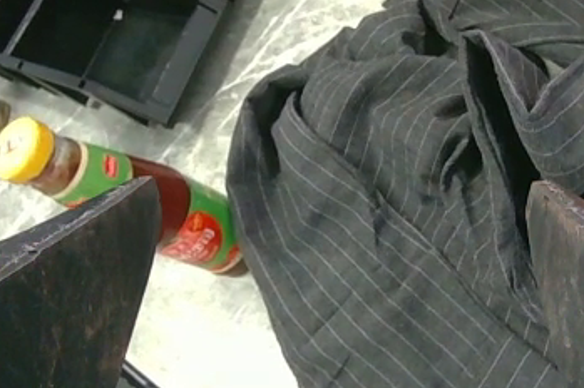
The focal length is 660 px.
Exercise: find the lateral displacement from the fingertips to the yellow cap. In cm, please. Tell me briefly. Something like 16.8 cm left.
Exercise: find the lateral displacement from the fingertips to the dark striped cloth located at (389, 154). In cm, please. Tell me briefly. Something like 2.0 cm right.
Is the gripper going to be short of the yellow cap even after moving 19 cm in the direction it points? No
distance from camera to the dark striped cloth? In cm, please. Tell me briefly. It's 40.6 cm away.
